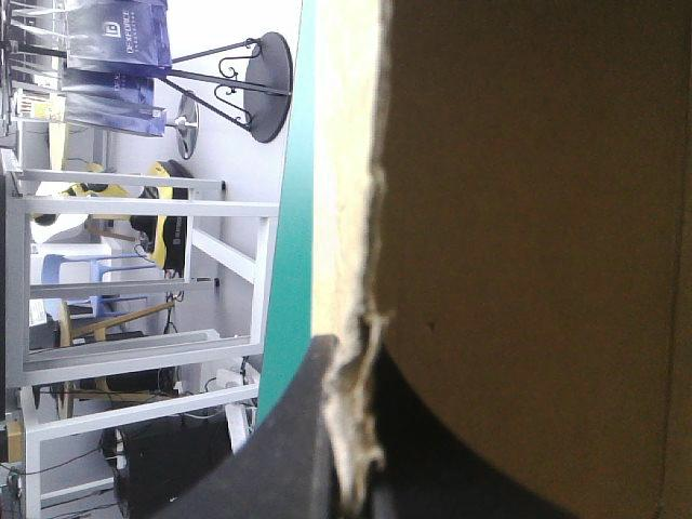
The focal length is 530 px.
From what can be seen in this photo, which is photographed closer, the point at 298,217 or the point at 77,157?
the point at 298,217

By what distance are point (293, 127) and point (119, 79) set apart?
2.040 m

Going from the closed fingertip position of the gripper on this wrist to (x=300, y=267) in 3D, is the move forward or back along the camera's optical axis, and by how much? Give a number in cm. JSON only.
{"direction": "forward", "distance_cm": 42.8}

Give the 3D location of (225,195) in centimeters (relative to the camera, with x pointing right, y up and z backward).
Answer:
(-67.3, 22.0, -307.9)

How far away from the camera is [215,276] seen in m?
3.145

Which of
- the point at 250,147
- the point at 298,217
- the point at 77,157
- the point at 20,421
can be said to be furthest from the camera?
the point at 77,157

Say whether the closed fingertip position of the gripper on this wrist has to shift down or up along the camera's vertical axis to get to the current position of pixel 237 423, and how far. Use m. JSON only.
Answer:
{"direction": "down", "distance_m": 0.782}

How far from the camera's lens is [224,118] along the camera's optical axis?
3059mm

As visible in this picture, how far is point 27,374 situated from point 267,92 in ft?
5.087

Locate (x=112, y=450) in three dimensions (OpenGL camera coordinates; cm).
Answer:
(-96.4, -91.4, -227.3)

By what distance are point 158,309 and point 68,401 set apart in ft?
2.954

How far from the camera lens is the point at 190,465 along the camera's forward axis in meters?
2.257

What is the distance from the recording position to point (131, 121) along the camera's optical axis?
7.456 feet

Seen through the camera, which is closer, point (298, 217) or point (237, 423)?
point (298, 217)

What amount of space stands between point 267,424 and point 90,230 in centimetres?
444.4

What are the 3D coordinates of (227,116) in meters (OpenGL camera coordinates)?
(-0.594, 0.608, -2.777)

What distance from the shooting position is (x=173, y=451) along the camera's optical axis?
7.277ft

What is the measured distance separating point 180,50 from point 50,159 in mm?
1134

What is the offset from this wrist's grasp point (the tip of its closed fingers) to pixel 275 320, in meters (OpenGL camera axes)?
(-0.077, -0.066, -0.478)

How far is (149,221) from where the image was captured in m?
3.602

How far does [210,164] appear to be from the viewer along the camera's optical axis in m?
3.288

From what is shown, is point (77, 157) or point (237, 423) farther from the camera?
point (77, 157)

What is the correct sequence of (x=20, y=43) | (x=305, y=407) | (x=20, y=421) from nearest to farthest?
(x=305, y=407)
(x=20, y=421)
(x=20, y=43)

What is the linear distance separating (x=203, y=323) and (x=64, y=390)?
806 mm

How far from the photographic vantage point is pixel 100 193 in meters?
3.370

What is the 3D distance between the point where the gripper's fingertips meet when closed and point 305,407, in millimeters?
35

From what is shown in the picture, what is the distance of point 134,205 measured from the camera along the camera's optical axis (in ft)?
6.125
